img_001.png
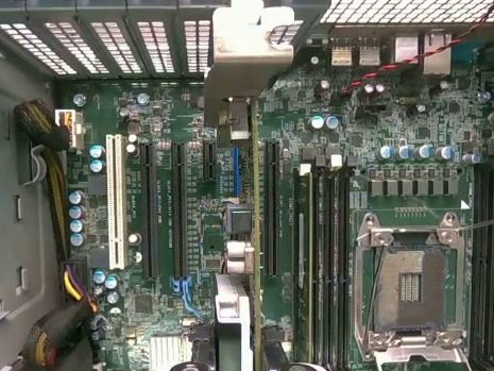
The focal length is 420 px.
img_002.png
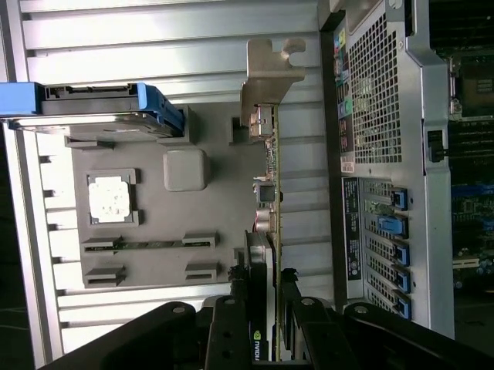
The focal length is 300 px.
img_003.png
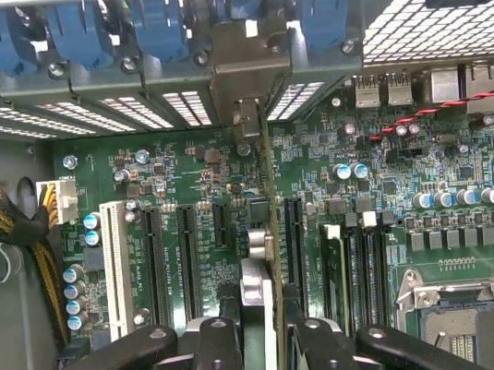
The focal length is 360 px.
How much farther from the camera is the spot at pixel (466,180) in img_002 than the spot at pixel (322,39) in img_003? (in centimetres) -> 24.9cm.
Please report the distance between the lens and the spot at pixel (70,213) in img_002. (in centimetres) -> 35.5cm.
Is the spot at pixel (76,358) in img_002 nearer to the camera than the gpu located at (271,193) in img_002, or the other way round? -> The spot at pixel (76,358) in img_002.
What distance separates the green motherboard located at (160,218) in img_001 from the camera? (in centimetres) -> 27.5cm.
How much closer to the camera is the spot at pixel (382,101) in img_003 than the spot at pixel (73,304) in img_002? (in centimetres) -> 16.3cm.
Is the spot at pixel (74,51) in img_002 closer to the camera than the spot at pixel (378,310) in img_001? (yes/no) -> No.
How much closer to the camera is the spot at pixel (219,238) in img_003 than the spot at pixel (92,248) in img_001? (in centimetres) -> 6.3cm.
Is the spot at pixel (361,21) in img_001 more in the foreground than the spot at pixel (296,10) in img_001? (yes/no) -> No.
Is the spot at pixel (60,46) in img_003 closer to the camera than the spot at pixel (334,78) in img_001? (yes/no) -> Yes.
